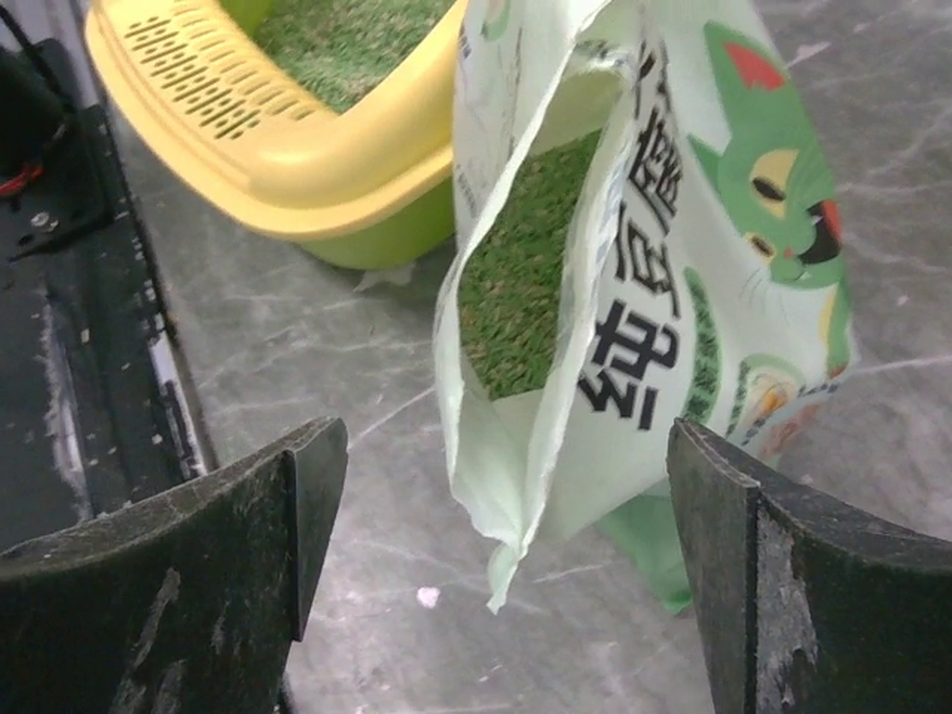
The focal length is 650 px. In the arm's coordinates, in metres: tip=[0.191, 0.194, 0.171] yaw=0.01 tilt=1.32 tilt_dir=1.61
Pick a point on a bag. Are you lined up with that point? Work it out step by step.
Bag: pixel (705, 313)
Where the gripper would land if it went straight down: (557, 549)
Offset right in the image ≈ 0.055 m
Offset up in the image ≈ 0.048 m
Image right, in the arm's axes = (cos(yaw), sin(yaw)) = (cos(0.01), sin(0.01)) = (1.000, 0.010)
Image up, in the arm's axes = (-sin(yaw), cos(yaw)) = (-0.010, 1.000)
Move = offset right · image right + offset up · image up = 0.055 · (1.000, 0.010) + 0.048 · (-0.010, 1.000) = (0.055, 0.049) m
New position = tip + move = (0.191, 0.194) + (0.055, 0.049) = (0.246, 0.243) m
Length of the move = √(0.055² + 0.049²) = 0.074 m
Lined up (within 0.02 m)? 0.074 ≥ 0.02, so no
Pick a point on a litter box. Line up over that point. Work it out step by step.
Litter box: pixel (323, 177)
Where the gripper would land if it went straight down: (557, 549)
Offset right in the image ≈ -0.095 m
Offset up in the image ≈ 0.145 m
Image right, in the arm's axes = (cos(yaw), sin(yaw)) = (cos(0.01), sin(0.01)) = (1.000, 0.010)
Image up, in the arm's axes = (-sin(yaw), cos(yaw)) = (-0.010, 1.000)
Move = offset right · image right + offset up · image up = -0.095 · (1.000, 0.010) + 0.145 · (-0.010, 1.000) = (-0.096, 0.144) m
New position = tip + move = (0.191, 0.194) + (-0.096, 0.144) = (0.095, 0.338) m
Length of the move = √((-0.096)² + 0.144²) = 0.173 m
Lined up already (within 0.02 m)? 0.173 ≥ 0.02, so no
